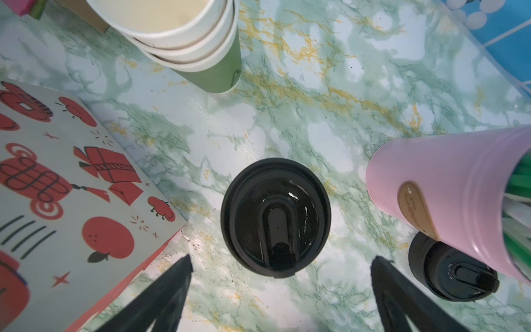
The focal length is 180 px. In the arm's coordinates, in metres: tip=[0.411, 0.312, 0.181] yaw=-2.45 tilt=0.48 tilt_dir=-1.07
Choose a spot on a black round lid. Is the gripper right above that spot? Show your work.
Black round lid: at (275, 208)
Going straight down, the gripper lands at: (271, 237)
Gap right in the picture ≈ 0.002 m
Gap up in the picture ≈ 0.020 m
Picture right, in the arm's axes = (cos(yaw), sin(yaw)) = (cos(-2.45), sin(-2.45)) = (-0.770, -0.638)
Picture up, in the arm's axes = (-sin(yaw), cos(yaw)) = (0.638, -0.770)
Move = gap right × picture right + gap up × picture up = 0.002 × (-0.770, -0.638) + 0.020 × (0.638, -0.770) = (0.011, -0.017) m
New position = tip + move = (0.411, 0.312) + (0.011, -0.017) = (0.422, 0.295) m
Distance to move = √(0.011² + (-0.017)²) = 0.02025 m
Lined up (within 0.02 m)? 0.02025 ≥ 0.02, so no
